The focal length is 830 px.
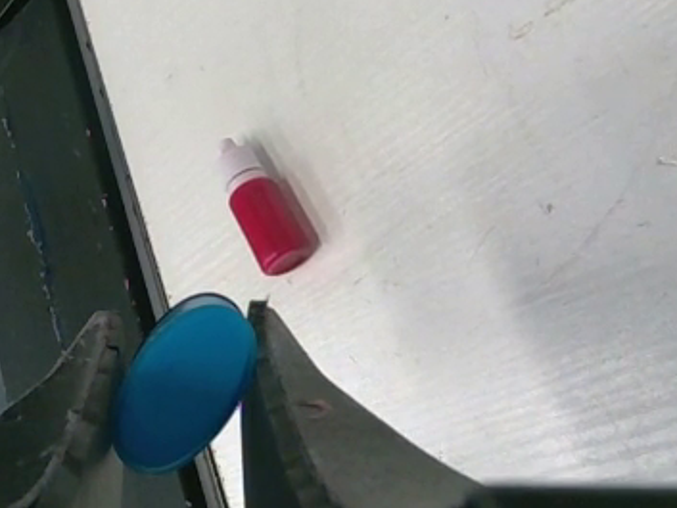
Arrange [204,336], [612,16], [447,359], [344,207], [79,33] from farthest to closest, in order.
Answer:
1. [79,33]
2. [344,207]
3. [447,359]
4. [612,16]
5. [204,336]

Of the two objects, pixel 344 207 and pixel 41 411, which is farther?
pixel 344 207

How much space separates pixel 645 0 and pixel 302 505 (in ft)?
0.699

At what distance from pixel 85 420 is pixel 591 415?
19.3 centimetres

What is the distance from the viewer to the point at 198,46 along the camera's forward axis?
355 millimetres

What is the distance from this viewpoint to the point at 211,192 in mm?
349

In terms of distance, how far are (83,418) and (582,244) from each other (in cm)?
19.3

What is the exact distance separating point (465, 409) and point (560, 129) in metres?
0.092

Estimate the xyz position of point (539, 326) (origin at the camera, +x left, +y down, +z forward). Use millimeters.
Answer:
(-59, 22, 263)

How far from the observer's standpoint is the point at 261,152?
33.2 centimetres

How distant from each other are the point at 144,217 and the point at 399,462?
312 millimetres

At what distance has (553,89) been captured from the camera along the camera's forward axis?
0.853 feet

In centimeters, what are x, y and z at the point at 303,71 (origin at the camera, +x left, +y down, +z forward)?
(1.4, -7.0, 31.9)

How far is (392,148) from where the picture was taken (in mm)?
295

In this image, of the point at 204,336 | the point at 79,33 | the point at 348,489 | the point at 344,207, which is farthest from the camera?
the point at 79,33

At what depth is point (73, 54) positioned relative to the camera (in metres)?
0.422

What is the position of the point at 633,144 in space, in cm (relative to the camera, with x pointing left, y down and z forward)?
(-8.0, -3.1, 24.6)

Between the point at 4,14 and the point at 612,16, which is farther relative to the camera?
the point at 4,14

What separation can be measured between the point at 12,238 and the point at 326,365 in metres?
0.233

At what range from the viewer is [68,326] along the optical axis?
0.416 meters

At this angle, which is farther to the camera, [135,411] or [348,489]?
[135,411]

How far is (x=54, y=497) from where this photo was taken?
0.220 feet

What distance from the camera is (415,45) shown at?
289 millimetres
